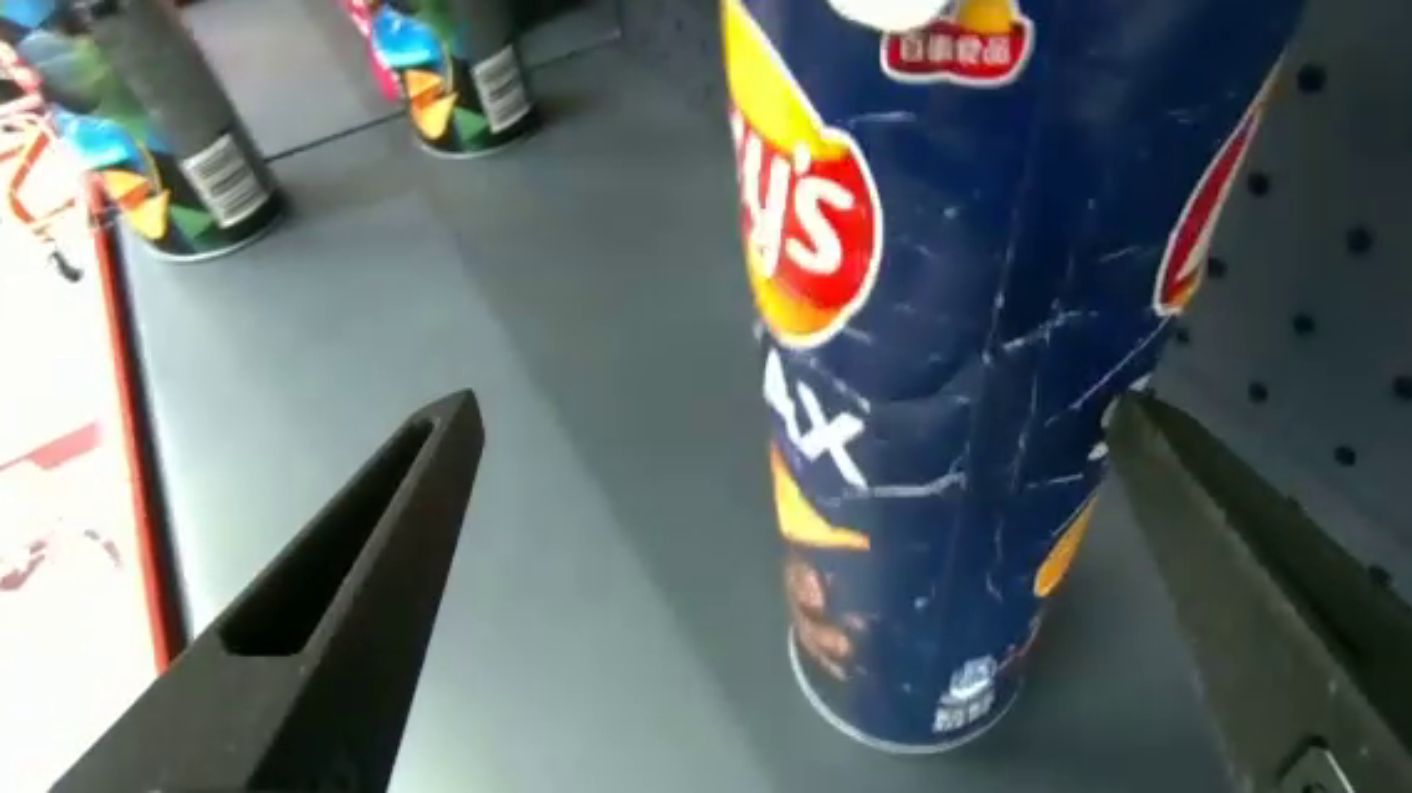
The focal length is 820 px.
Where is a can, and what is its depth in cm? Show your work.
Location: (441, 38)
Endpoints: (400, 84), (516, 53)
Size in pixels = sqrt((516 - 400)**2 + (84 - 53)**2) = 120 px
True size ~ 5.7 cm
Depth = focal length * true size / size in pixels = 820 * 5.7 / 120 = 39.0 cm
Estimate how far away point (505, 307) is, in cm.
34.9
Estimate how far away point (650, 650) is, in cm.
24.8
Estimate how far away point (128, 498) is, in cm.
30.2
